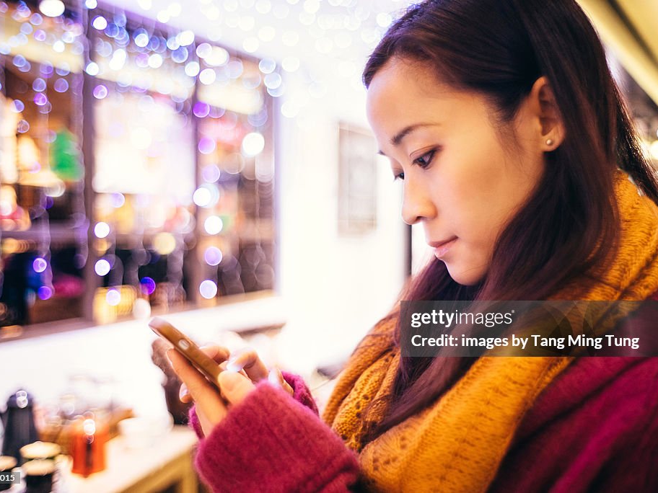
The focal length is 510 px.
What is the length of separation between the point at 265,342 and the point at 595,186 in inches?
86.7

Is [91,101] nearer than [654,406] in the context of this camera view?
No

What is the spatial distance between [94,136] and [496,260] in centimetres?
167

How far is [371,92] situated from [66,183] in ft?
4.88

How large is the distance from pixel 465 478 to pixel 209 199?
214cm

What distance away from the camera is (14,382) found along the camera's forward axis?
1544 mm

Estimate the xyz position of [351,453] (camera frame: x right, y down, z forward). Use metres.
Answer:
(0.03, 0.24, 0.58)

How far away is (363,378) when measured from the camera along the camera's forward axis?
0.79 meters

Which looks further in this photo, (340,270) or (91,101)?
(340,270)

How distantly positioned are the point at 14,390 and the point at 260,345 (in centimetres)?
120

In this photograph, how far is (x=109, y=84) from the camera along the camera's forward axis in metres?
1.94

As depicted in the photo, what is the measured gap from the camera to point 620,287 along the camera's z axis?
54cm

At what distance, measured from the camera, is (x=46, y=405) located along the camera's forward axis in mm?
1426

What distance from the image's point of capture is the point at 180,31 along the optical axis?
2.25 metres

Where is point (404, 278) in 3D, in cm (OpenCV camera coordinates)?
(57, 24, 388)

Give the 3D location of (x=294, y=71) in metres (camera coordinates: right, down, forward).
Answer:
(-0.20, -1.00, 2.90)

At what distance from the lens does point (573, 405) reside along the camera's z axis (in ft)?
1.69

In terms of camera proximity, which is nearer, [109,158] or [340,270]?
[109,158]

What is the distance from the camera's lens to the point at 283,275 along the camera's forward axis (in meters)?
2.92

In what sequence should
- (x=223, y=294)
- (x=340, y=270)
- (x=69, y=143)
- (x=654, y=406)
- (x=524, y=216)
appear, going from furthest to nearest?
1. (x=340, y=270)
2. (x=223, y=294)
3. (x=69, y=143)
4. (x=524, y=216)
5. (x=654, y=406)

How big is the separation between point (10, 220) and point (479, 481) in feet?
5.33

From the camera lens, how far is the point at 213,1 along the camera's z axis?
2351mm

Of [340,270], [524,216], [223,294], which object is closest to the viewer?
[524,216]
